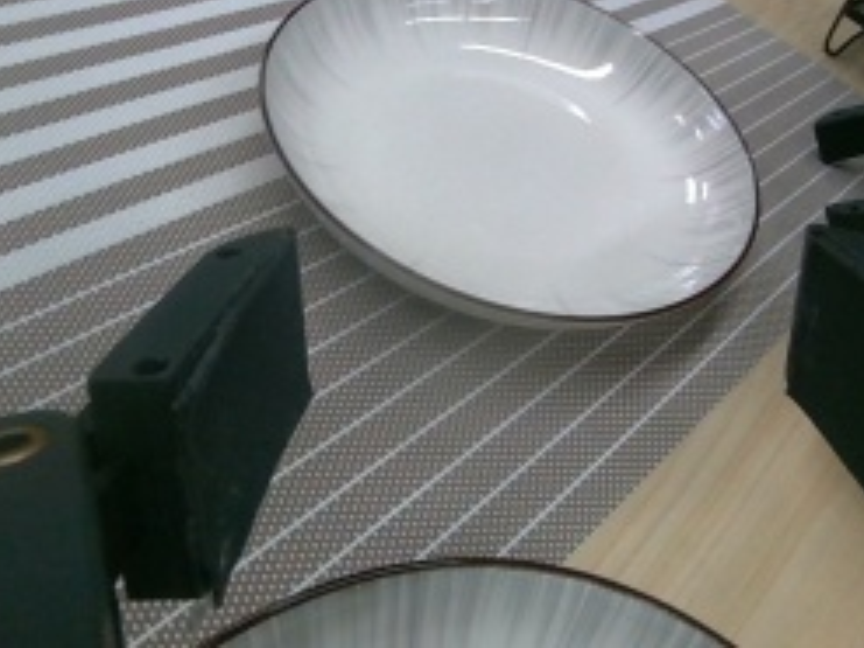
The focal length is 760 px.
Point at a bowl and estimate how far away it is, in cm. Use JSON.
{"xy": [515, 152], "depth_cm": 29.8}
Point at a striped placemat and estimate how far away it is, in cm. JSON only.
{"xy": [5, 159], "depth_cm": 23.7}
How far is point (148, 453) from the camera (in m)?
0.066
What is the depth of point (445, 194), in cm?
27.2
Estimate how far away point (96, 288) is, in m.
0.215
